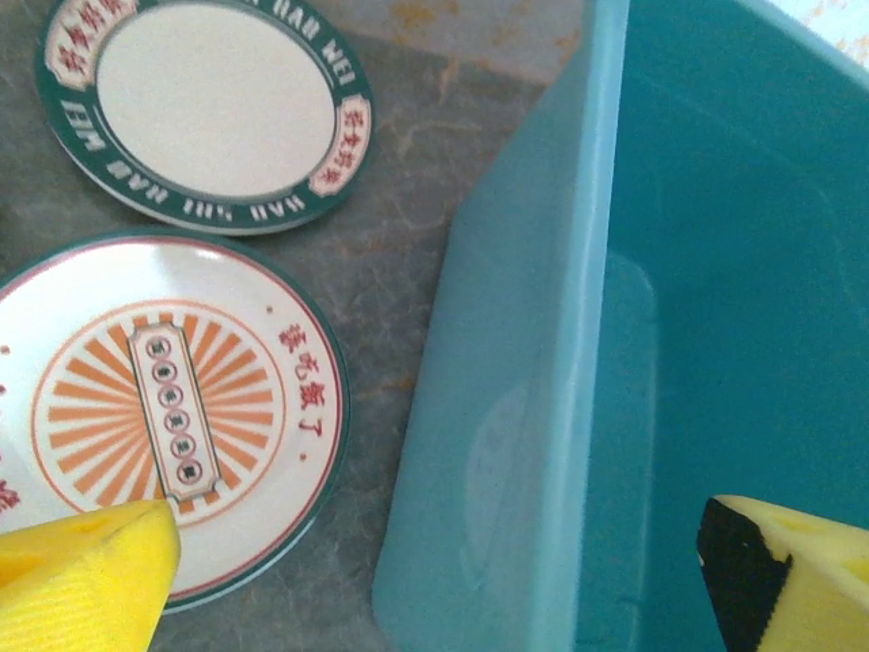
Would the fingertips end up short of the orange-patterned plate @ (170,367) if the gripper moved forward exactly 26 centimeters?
No.

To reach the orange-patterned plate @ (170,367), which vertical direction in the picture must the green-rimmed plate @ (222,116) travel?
down

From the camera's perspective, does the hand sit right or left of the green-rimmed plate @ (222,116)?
right

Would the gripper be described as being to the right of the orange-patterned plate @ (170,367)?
Yes.

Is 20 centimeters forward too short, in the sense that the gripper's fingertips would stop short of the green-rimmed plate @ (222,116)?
Yes.

